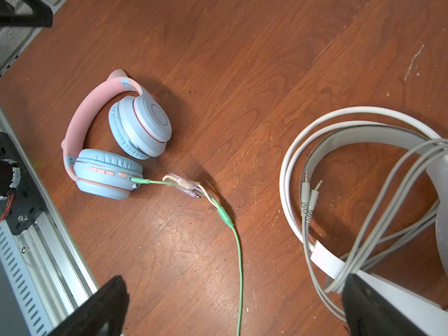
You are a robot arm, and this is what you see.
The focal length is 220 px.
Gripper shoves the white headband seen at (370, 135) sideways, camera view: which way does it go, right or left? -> right
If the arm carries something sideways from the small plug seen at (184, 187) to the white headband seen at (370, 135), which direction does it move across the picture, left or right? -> right
